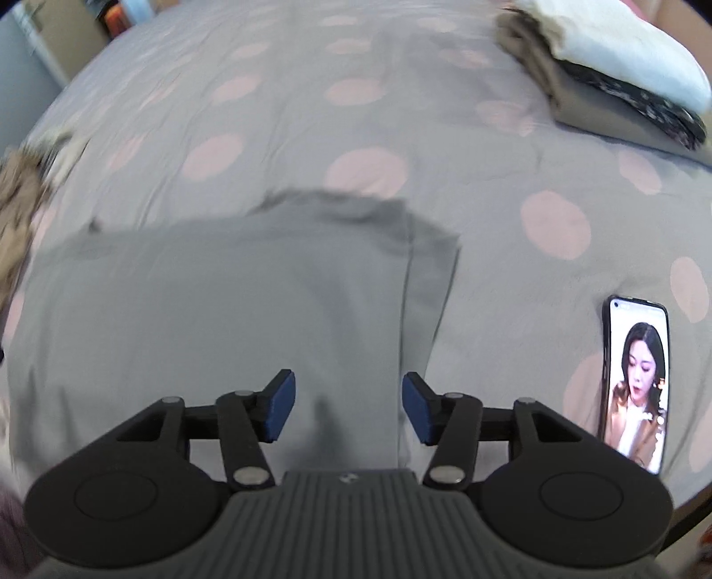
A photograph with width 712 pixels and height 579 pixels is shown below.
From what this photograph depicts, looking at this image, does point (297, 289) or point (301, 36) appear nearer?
point (297, 289)

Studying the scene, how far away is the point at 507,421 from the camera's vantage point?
8.1 centimetres

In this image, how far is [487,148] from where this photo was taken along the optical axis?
28.5cm

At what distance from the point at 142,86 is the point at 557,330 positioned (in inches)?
30.72

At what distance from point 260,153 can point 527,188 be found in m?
0.262

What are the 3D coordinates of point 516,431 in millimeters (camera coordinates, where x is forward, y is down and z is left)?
(72, 33, -42)

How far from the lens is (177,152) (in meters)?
0.339

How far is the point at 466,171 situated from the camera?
275 millimetres

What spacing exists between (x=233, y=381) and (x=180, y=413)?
0.151 m

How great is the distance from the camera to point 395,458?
0.194 m

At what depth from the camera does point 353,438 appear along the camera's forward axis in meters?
0.201

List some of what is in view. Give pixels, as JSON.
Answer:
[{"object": "phone", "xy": [633, 383]}]

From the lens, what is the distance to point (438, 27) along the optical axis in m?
0.419

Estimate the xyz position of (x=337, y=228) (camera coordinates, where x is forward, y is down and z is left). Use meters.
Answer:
(0.256, -0.056, 0.010)

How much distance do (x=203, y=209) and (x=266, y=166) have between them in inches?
2.89

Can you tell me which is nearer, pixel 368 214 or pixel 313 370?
pixel 313 370

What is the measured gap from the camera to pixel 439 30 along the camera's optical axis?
0.415 metres

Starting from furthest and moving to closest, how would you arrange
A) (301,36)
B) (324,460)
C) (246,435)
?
1. (301,36)
2. (324,460)
3. (246,435)
